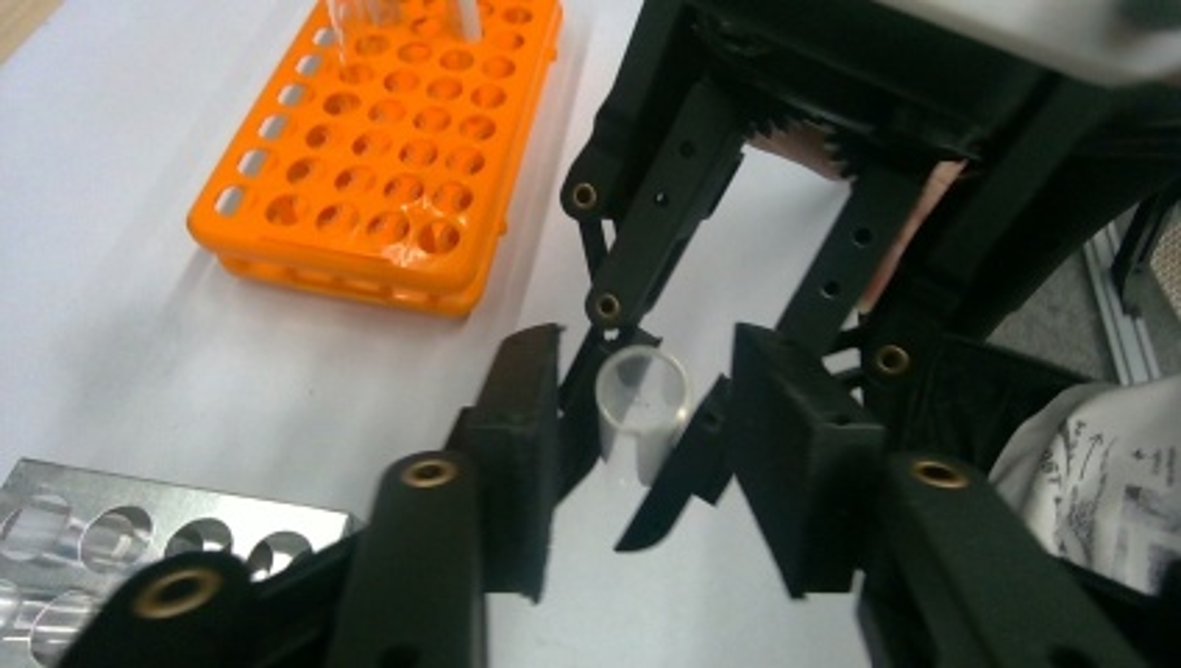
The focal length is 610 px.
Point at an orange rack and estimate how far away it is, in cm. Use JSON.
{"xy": [349, 207], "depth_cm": 26.3}
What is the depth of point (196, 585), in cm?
5.8
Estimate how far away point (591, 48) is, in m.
0.40
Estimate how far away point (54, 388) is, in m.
0.26
